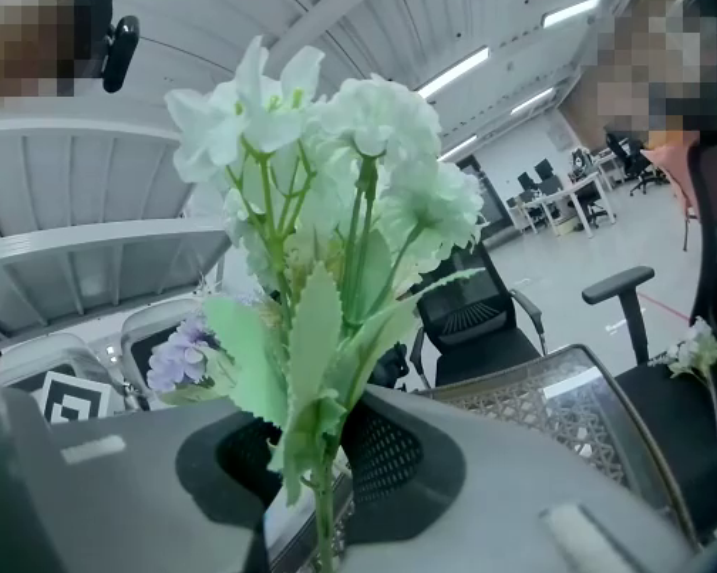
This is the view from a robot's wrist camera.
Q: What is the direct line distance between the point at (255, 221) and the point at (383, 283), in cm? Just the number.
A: 6.1
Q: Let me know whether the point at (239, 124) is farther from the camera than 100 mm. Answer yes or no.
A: No
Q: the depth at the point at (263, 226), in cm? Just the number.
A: 8.2
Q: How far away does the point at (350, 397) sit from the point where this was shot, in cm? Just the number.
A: 8.7
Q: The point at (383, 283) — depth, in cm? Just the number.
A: 9.4
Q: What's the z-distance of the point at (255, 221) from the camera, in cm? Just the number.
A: 8.1
